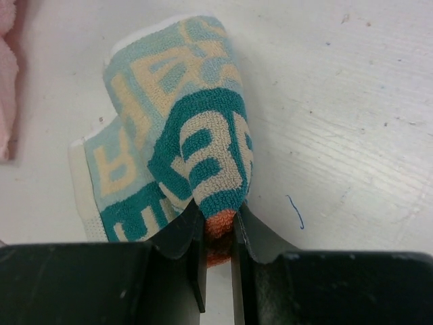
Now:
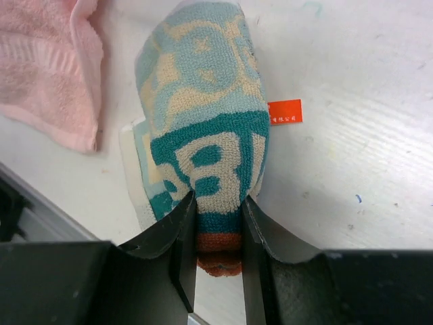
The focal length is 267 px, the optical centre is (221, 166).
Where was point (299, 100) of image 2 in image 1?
hidden
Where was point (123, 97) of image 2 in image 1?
[37, 109]
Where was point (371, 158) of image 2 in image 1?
hidden
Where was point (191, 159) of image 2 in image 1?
moved
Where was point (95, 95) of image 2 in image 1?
[7, 106]
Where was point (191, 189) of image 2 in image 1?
moved
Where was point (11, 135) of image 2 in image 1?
out of view
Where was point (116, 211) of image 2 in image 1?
[26, 218]
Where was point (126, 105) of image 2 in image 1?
[39, 116]
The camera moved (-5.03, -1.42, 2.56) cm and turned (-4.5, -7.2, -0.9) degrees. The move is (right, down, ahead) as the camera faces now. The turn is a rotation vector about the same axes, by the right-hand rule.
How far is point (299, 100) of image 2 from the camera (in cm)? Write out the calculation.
Same point in image 1: hidden, so can't triangulate
Depth by eye ~ 17.0 cm
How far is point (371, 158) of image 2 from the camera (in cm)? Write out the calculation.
Same point in image 1: hidden, so can't triangulate
Depth by eye ~ 15.4 cm
